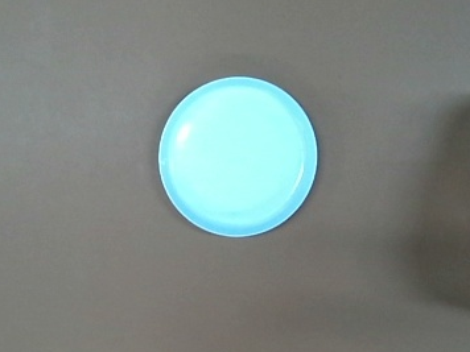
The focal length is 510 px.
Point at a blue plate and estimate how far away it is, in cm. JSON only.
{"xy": [238, 144], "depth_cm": 61.2}
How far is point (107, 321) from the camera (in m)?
0.66
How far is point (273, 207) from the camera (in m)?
0.62
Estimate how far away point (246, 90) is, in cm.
59.7
